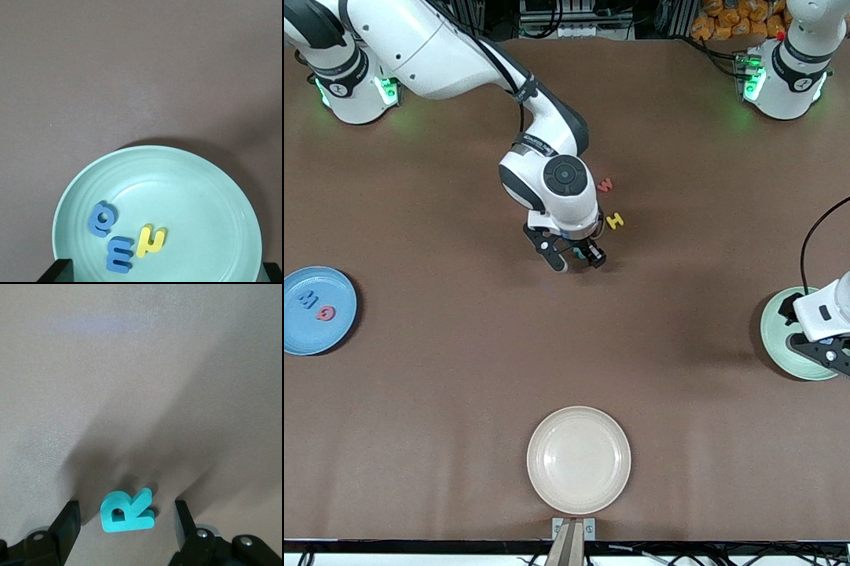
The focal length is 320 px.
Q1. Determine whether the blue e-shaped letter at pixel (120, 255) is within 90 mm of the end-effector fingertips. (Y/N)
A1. N

